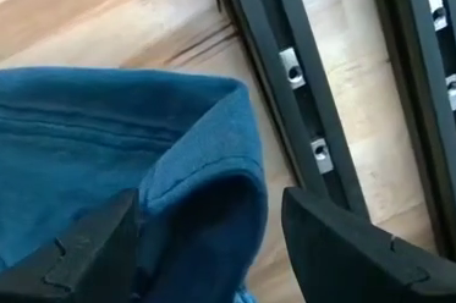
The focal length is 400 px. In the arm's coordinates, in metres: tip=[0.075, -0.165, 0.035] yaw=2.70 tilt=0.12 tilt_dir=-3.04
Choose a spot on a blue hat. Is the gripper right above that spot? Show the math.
Blue hat: pixel (12, 183)
Where the gripper would land: (208, 182)
Gap right in the picture ≈ -0.066 m
Gap up in the picture ≈ -0.010 m
Picture right, in the arm's axes = (cos(yaw), sin(yaw)) = (cos(2.70), sin(2.70)) = (-0.904, 0.427)
Picture up, in the arm's axes = (-sin(yaw), cos(yaw)) = (-0.427, -0.904)
Move = gap right × picture right + gap up × picture up = -0.066 × (-0.904, 0.427) + (-0.010) × (-0.427, -0.904) = (0.064, -0.019) m
Target = tip + move = (0.075, -0.165) + (0.064, -0.019) = (0.139, -0.184) m
Length of the move = √(0.064² + (-0.019)²) = 0.067 m
Lined up (within 0.02 m)? 0.067 ≥ 0.02, so no
